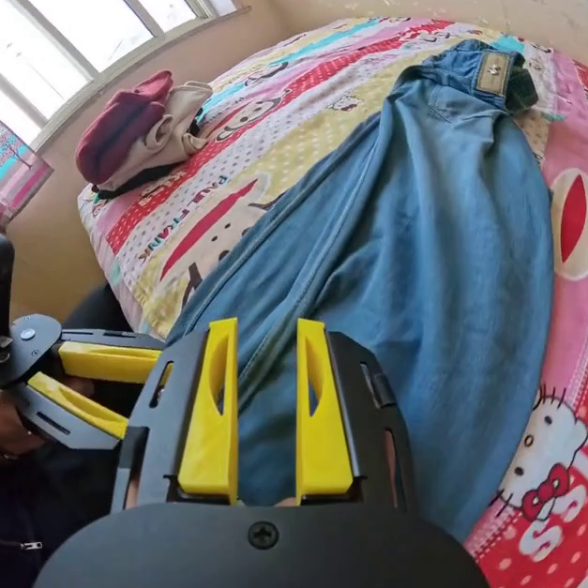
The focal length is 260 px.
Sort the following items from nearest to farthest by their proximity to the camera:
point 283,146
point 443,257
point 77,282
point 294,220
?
point 443,257 → point 294,220 → point 283,146 → point 77,282

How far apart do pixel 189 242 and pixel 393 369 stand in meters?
0.298

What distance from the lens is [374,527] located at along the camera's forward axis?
40 millimetres

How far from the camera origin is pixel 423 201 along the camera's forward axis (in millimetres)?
248

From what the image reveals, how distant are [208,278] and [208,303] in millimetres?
34

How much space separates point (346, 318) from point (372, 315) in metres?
0.022

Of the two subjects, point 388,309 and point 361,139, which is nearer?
point 388,309

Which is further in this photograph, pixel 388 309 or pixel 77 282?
pixel 77 282

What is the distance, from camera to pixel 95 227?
57.1 cm

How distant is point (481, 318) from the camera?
168 millimetres

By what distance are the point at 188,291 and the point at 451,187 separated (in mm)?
321

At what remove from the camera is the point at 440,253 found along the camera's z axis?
0.205 m

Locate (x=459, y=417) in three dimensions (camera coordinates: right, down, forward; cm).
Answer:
(11.7, 7.9, 14.8)

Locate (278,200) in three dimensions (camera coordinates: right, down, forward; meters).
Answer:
(-0.018, -0.119, 0.325)

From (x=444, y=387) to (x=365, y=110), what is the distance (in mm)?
451

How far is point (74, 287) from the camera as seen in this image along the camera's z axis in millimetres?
1362

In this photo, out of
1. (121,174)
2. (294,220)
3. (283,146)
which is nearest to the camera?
(294,220)

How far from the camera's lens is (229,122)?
1.975ft

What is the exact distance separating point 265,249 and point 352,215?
0.100 m

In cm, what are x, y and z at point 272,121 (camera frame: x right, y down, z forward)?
(-3.5, -35.9, 48.7)

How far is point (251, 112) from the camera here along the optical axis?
58.3 centimetres

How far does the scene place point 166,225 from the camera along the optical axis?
399 millimetres

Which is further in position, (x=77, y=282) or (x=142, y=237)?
(x=77, y=282)
